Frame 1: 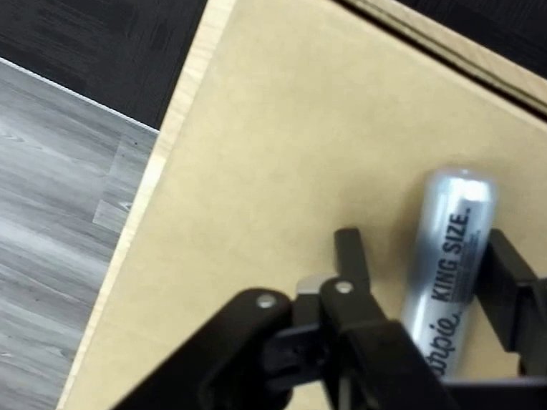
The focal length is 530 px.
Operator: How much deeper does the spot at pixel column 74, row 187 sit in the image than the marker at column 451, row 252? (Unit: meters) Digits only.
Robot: 1.090
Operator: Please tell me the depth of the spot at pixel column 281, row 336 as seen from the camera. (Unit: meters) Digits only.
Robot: 0.115
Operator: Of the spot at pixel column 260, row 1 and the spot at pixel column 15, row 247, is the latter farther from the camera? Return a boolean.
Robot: true
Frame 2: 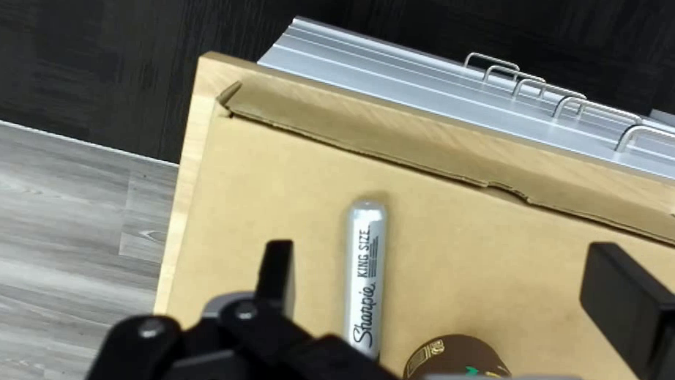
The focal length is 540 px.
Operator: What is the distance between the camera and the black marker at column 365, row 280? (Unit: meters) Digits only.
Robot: 0.284
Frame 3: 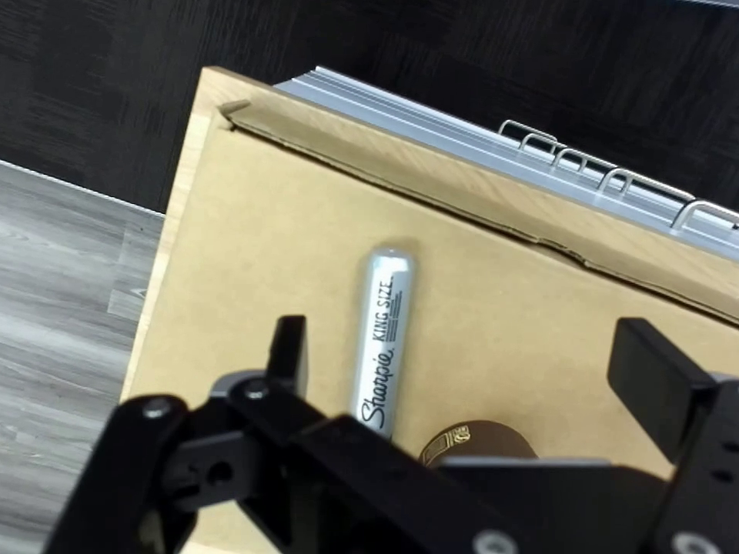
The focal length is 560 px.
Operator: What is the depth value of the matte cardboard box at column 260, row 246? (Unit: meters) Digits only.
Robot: 0.245
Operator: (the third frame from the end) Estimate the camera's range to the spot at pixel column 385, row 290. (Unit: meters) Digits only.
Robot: 0.173
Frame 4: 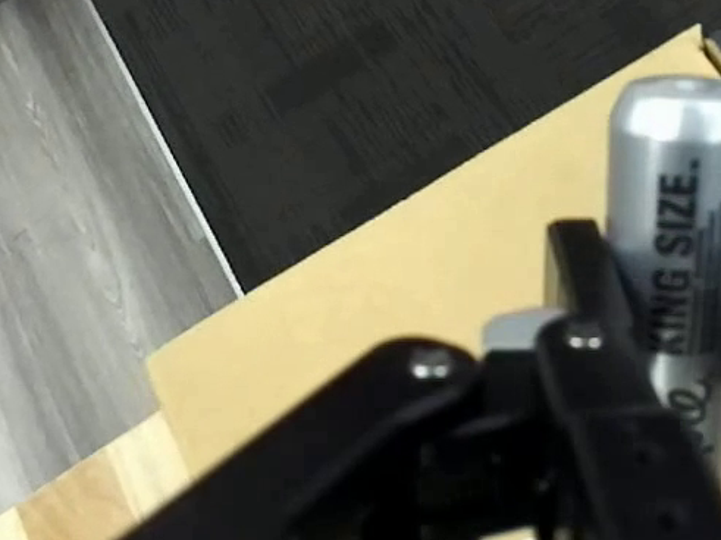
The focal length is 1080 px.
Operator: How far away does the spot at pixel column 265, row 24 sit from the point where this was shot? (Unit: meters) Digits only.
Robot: 1.566
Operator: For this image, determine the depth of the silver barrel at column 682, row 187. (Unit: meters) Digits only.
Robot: 0.150
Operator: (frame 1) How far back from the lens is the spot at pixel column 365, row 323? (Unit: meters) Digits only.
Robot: 0.105
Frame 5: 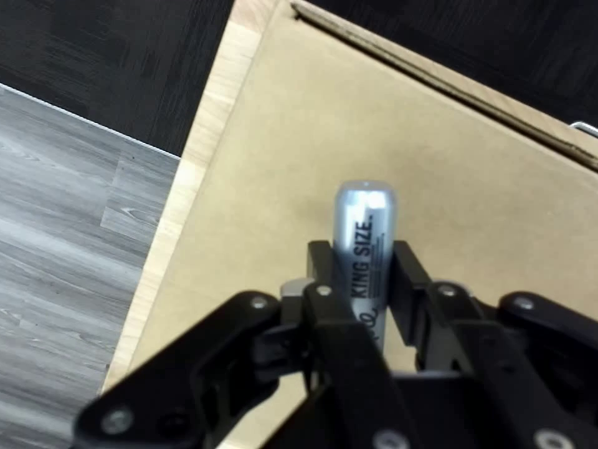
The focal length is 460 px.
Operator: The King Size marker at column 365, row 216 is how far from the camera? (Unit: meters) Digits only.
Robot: 0.155
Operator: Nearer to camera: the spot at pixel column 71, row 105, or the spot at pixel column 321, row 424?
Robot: spot at pixel column 321, row 424
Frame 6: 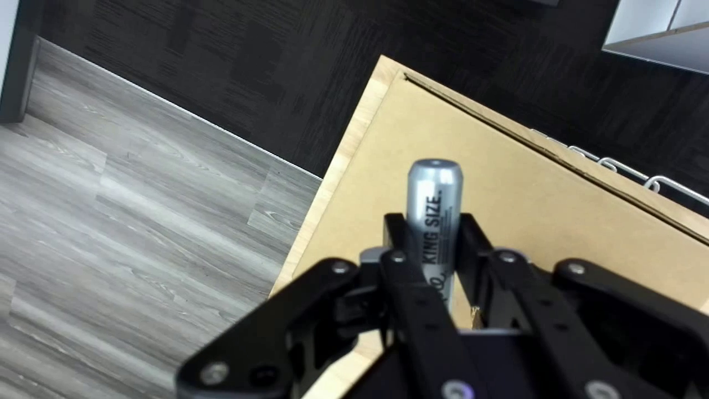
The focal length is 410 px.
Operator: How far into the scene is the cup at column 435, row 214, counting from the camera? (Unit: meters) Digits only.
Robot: 0.157
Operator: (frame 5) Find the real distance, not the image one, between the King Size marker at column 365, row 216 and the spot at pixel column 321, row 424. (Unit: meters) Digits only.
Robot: 0.084
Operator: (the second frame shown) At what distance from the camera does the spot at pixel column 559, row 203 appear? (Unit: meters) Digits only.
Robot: 0.306
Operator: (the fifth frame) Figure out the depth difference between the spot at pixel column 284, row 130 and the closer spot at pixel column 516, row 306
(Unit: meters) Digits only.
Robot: 0.068
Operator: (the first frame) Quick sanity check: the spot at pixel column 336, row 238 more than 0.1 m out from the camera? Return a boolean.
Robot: true
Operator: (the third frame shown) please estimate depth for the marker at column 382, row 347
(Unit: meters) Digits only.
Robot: 0.245
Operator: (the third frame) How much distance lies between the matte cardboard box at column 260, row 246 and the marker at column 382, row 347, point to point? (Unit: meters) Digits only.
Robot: 0.069
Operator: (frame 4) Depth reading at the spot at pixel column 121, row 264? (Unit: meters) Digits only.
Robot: 1.517
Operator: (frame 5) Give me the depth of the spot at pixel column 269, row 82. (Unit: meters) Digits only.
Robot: 0.183
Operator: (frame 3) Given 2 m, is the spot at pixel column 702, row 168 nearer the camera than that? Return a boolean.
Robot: true
